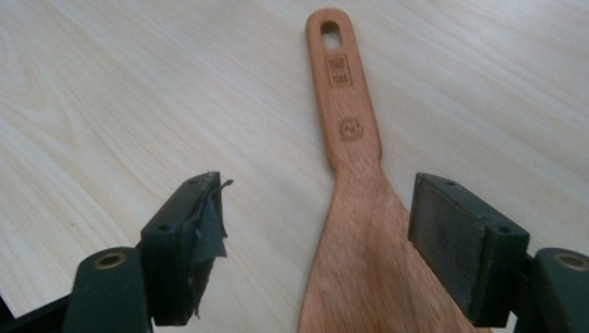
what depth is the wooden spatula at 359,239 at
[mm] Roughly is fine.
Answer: roughly 130 millimeters
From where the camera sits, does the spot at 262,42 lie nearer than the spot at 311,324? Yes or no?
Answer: no
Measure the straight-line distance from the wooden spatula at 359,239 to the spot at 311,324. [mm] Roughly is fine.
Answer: roughly 37 millimeters
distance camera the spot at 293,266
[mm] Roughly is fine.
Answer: roughly 133 millimeters
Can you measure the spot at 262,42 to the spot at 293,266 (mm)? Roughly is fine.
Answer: roughly 122 millimeters
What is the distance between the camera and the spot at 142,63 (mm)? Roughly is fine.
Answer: roughly 183 millimeters
